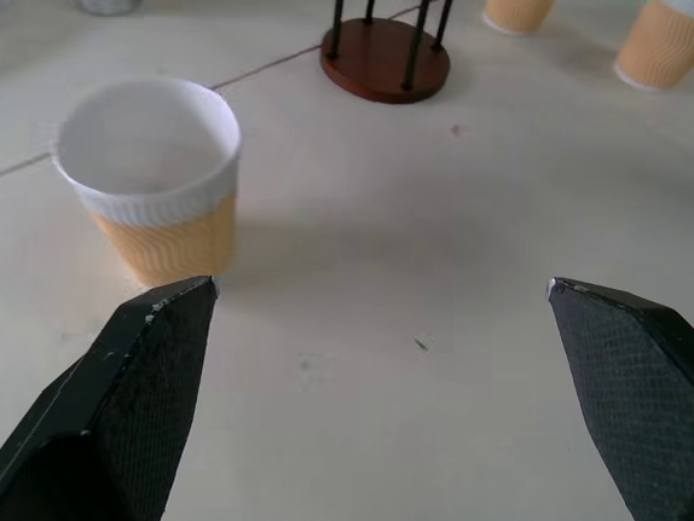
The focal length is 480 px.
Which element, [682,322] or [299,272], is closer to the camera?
[682,322]

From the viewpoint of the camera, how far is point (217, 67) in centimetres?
34.3

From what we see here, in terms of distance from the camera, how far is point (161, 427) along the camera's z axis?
7.2cm

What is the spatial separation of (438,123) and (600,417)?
0.284 metres

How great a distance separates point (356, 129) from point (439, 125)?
6.1 centimetres

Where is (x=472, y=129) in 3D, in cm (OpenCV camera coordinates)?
(8.9, -9.3, 34.1)

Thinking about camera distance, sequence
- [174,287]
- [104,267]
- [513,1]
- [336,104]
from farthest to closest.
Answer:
[513,1]
[336,104]
[104,267]
[174,287]

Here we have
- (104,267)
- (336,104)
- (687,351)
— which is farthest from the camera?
(336,104)

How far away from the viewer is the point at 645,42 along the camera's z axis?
0.379m

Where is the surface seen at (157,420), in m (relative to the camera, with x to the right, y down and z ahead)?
(-0.028, 0.024, 0.071)

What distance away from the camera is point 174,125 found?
20.9 cm

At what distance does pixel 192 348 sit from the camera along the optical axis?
0.087 meters

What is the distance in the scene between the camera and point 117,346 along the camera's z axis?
6.6cm

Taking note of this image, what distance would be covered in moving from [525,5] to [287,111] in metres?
0.232

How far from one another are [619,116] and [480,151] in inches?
5.37

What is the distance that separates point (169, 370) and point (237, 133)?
140mm

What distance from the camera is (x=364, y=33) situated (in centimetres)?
37.9

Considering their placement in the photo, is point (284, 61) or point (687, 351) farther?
point (284, 61)

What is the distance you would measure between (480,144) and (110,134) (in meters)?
0.236

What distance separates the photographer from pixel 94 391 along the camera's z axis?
0.060 m

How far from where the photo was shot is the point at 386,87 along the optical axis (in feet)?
1.124

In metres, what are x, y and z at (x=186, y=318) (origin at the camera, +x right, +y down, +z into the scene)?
(-0.028, 0.010, 0.084)
